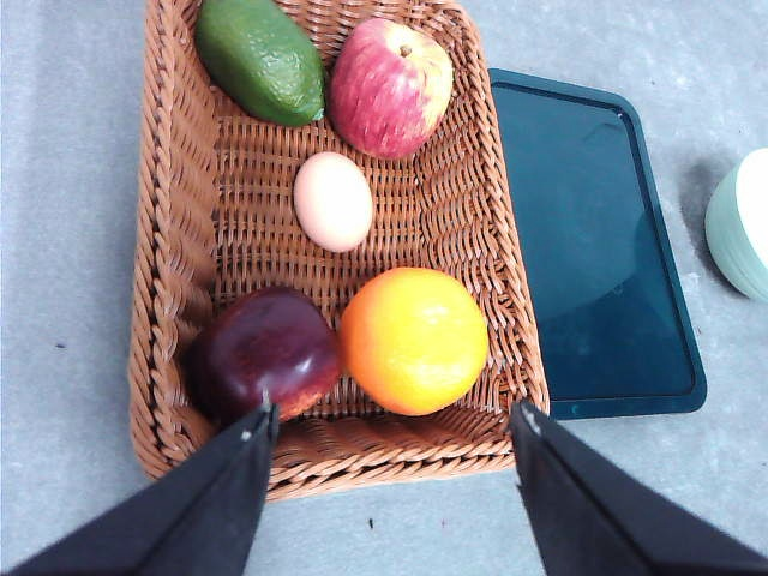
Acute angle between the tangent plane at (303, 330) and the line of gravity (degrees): 78
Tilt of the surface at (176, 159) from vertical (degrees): 24
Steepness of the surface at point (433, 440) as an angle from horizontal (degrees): 69
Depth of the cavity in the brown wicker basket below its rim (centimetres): 5
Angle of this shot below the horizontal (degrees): 63
